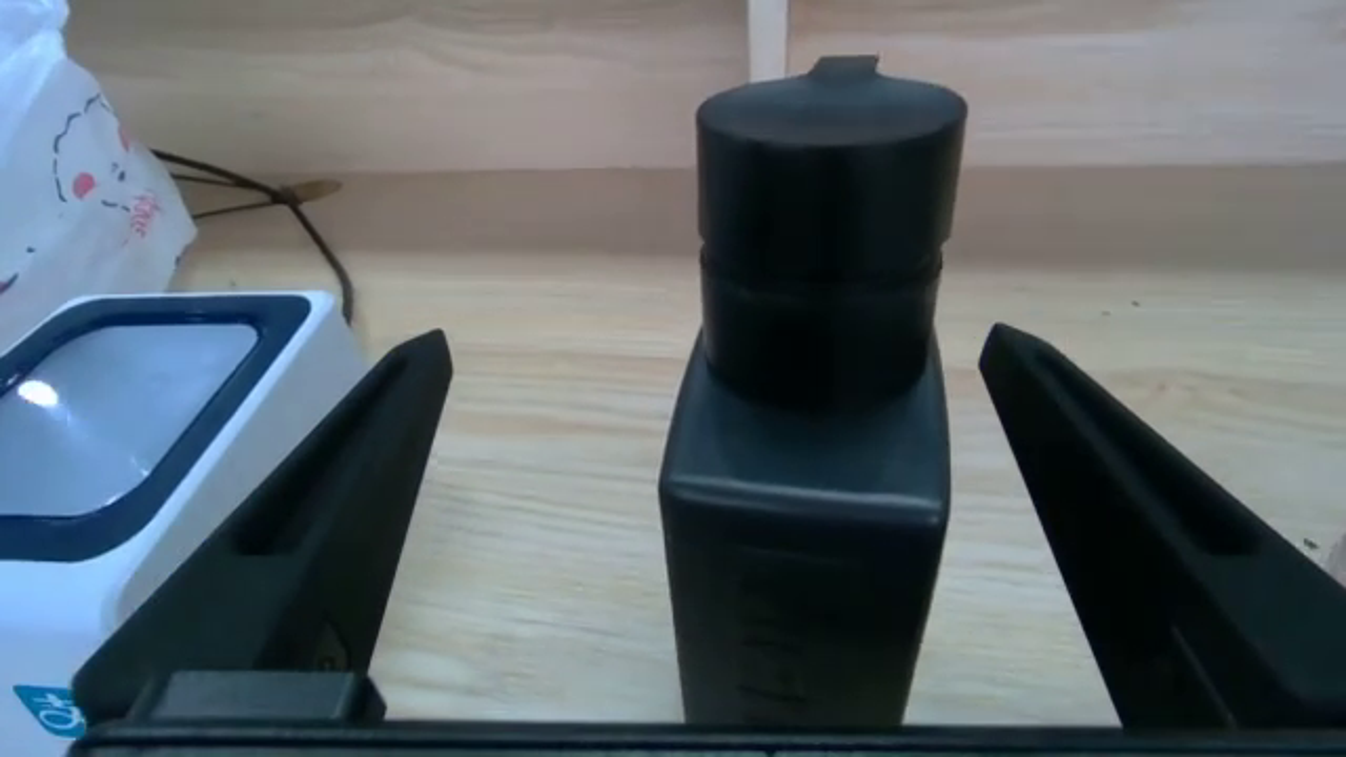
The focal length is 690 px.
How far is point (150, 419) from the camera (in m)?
0.170
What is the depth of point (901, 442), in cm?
8.0
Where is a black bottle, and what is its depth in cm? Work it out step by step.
Location: (819, 421)
Opposite edges: (680, 387), (942, 398)
Span in pixels = sqrt((942 - 680)**2 + (398 - 387)**2) = 262 px
Actual span ~ 3.3 cm
Distance = focal length * actual span / span in pixels = 690 * 3.3 / 262 = 8.7 cm
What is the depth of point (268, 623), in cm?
6.7
